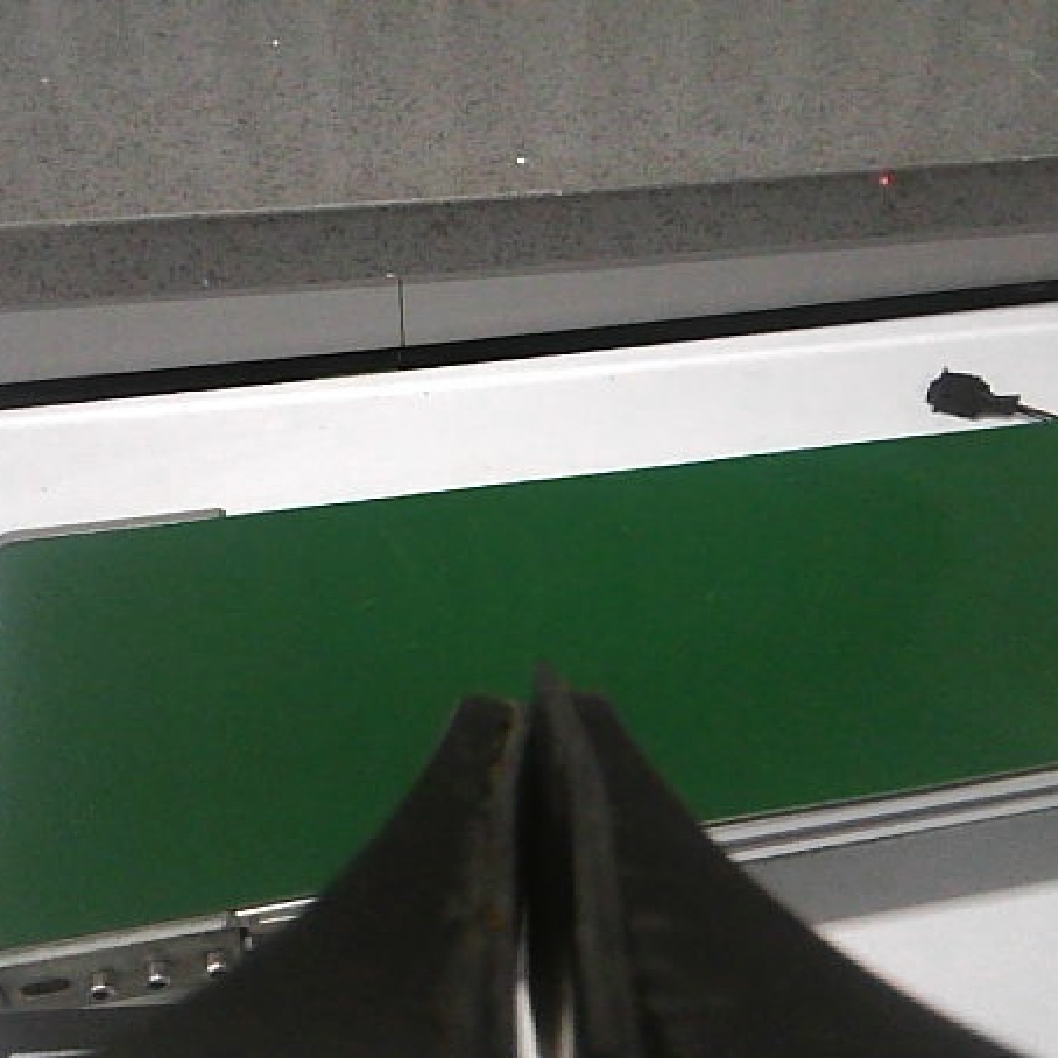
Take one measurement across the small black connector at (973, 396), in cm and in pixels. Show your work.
Physical span: about 6.3 cm
Edges: (928, 388), (1052, 412)
Span in pixels = sqrt((1052 - 928)^2 + (412 - 388)^2) = 126 px
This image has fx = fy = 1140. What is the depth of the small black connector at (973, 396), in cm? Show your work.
Distance = focal length * physical span / span in pixels = 1140 * 6.3 / 126 = 57.0 cm
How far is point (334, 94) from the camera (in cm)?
59.5
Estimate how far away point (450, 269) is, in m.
0.546
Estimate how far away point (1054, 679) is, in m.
0.361
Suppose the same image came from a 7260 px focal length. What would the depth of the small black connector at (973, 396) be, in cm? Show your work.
Distance = focal length * physical span / span in pixels = 7260 * 6.3 / 126 = 363.0 cm
